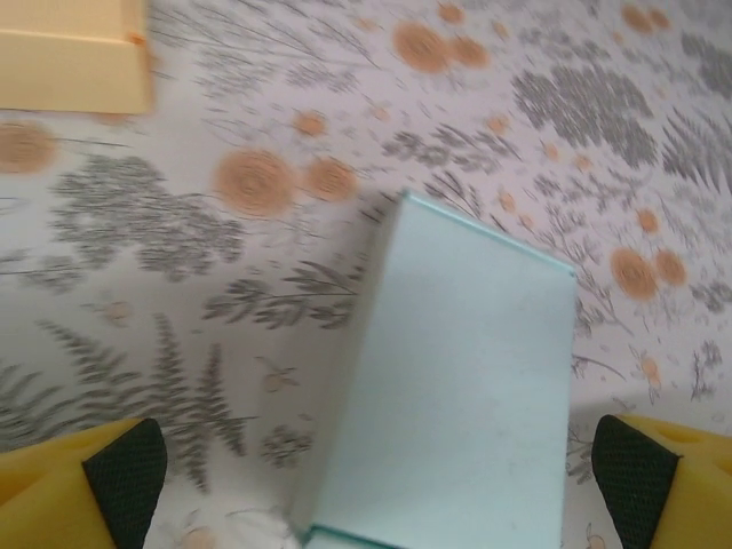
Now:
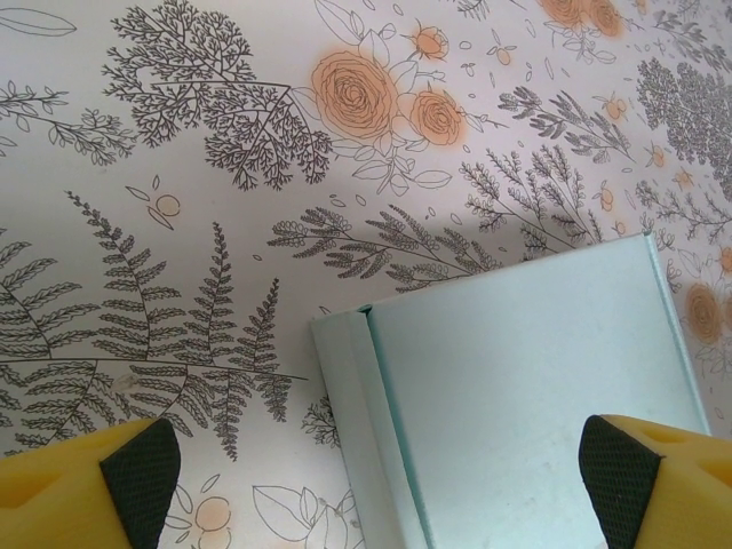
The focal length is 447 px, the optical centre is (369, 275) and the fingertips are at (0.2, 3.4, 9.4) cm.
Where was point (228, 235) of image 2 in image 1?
[170, 319]
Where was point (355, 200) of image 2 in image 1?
[270, 265]
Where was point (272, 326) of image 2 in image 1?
[219, 382]
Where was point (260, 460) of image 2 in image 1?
[230, 492]
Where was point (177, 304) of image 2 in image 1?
[139, 383]
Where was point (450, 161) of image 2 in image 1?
[348, 211]
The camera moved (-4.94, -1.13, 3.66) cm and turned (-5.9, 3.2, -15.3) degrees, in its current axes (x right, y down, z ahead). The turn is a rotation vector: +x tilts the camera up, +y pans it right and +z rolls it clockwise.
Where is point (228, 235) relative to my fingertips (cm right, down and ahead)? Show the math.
In image 1: (170, 319)
Lens distortion: small
With the camera's turn undone = (170, 319) rotated by (5.9, -3.2, 15.3) degrees = (141, 215)
Parallax in x = 141 - 228 = -87 px
Pixels from centre = 141 - 369 = -228 px
Depth = (focal length · move right - pixels from centre · move ahead) / parallax = (447 · (-4.94) - (-228) · 3.66) / (-87) = (-2208.18 - (-834.48)) / (-87) = -1373.7 / (-87) = 15.8 cm
Right of the camera = (x - centre x) · depth / focal length = (228 - 369) · 15.8 / 447 = -5.0 cm
Down from the camera = (y - centre y) · depth / focal length = (235 - 275) · 15.8 / 447 = -1.4 cm
From the fingertips = (right, down, depth) - fingertips = (-5.0, -1.4, 15.8) - (0.2, 3.4, 9.4) = (-5.2, -4.8, 6.4) cm
Would closing now pinch that exact spot? no
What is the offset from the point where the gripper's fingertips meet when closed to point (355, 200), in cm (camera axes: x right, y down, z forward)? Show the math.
In image 1: (270, 265)
Lens distortion: small
With the camera's turn undone = (270, 265) rotated by (5.9, -3.2, 15.3) degrees = (255, 189)
Parallax in x = 255 - 355 = -100 px
Pixels from centre = 255 - 369 = -114 px
Depth = (focal length · move right - pixels from centre · move ahead) / parallax = (447 · (-4.94) - (-114) · 3.66) / (-100) = (-2208.18 - (-417.24)) / (-100) = -1790.94 / (-100) = 17.9 cm
Right of the camera = (x - centre x) · depth / focal length = (355 - 369) · 17.9 / 447 = -0.6 cm
Down from the camera = (y - centre y) · depth / focal length = (200 - 275) · 17.9 / 447 = -3.0 cm
From the fingertips = (right, down, depth) - fingertips = (-0.6, -3.0, 17.9) - (0.2, 3.4, 9.4) = (-0.8, -6.4, 8.5) cm
Would closing now pinch that exact spot? no
